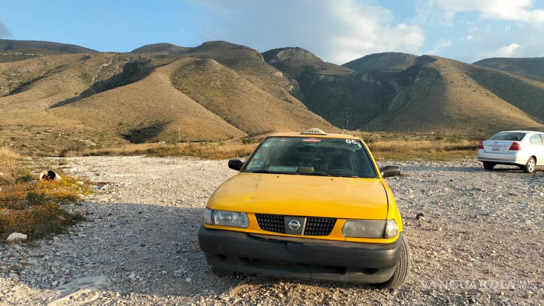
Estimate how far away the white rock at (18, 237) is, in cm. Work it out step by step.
Endpoints: (7, 237), (27, 237)
Real size ≈ 27.3 cm
Size in the image = 27 - 7 = 20 px
Focal length ≈ 320 px
Depth = focal length * real size / size in the image = 320 * 27.3 / 20 = 436.8 cm
